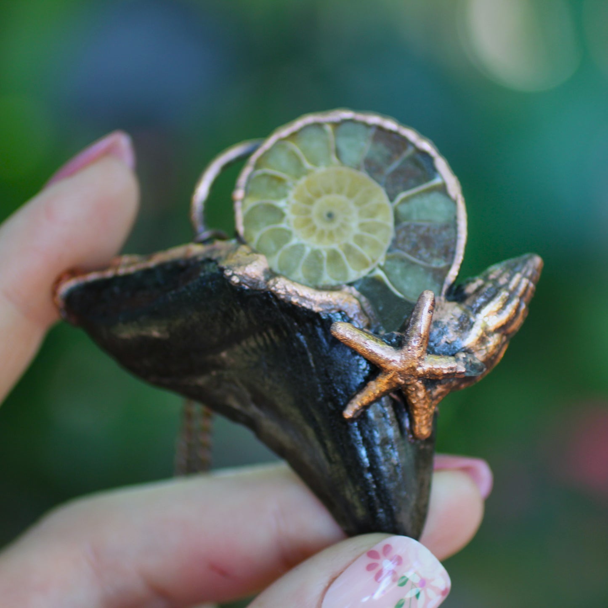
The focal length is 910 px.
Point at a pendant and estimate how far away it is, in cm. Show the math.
Position in the image: (322, 310)
Edge pixels: (66, 273), (497, 361)
Size in pixels = √((497 - 66)² + (361 - 273)²) = 440 px
True size ≈ 6.0 cm
Distance from the camera = focal length × true size / size in pixels = 910 × 6.0 / 440 = 12.4 cm
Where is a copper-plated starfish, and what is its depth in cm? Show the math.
Position in the image: (402, 365)
Edge pixels: (348, 323), (430, 434)
Size in pixels = √((430 - 348)² + (434 - 323)²) = 138 px
True size ≈ 1.7 cm
Distance from the camera = focal length × true size / size in pixels = 910 × 1.7 / 138 = 11.2 cm
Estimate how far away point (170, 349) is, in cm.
13.0
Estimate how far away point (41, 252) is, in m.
0.136
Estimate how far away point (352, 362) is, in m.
0.118
